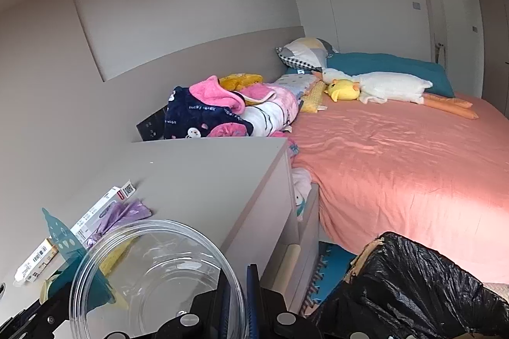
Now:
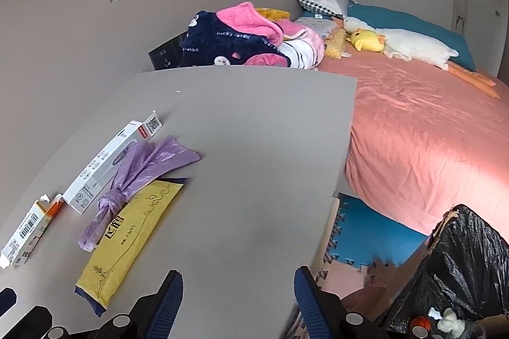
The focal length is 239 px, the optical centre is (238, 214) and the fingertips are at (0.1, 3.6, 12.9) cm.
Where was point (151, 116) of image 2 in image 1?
[127, 184]
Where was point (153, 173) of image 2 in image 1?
[122, 224]
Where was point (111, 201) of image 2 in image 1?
[95, 241]
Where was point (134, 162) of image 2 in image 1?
[112, 216]
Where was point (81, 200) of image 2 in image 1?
[77, 240]
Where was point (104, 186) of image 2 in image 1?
[93, 232]
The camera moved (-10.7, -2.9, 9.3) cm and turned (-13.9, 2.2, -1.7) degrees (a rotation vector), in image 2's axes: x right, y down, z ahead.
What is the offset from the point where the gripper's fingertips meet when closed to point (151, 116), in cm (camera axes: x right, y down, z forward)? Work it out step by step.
Match in image 1: (127, 184)
Lens distortion: too large to triangulate
Estimated depth ≈ 28.9 cm
Right of the camera ≈ -11.8 cm
Down from the camera ≈ -13.3 cm
From the fingertips = (right, down, depth) - fingertips = (-11.8, -13.3, 28.9) - (0.1, 3.6, 12.9) = (-11.9, -16.9, 16.0) cm
Between the fingers? no
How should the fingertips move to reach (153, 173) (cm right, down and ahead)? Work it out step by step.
Match in image 1: (122, 224)
Lens distortion: too large to triangulate
Estimated depth ≈ 23.5 cm
Right of the camera ≈ -8.9 cm
Down from the camera ≈ -4.3 cm
From the fingertips = (right, down, depth) - fingertips = (-8.9, -4.3, 23.5) - (0.1, 3.6, 12.9) = (-9.0, -7.9, 10.6) cm
Between the fingers? no
